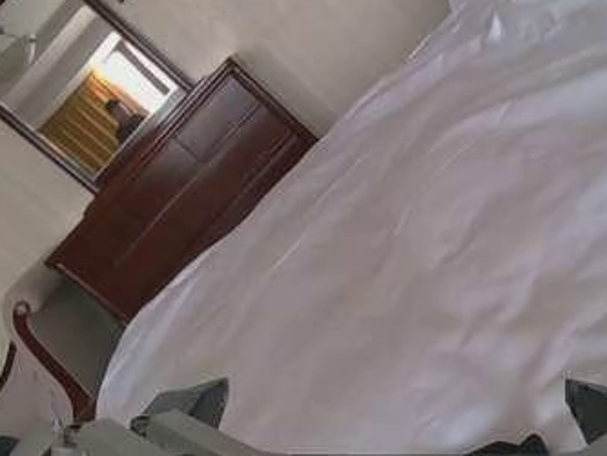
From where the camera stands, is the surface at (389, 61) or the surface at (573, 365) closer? surface at (573, 365)
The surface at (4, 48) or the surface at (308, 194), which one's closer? surface at (308, 194)
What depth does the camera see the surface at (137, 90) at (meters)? 3.32
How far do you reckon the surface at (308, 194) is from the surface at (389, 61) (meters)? 2.31
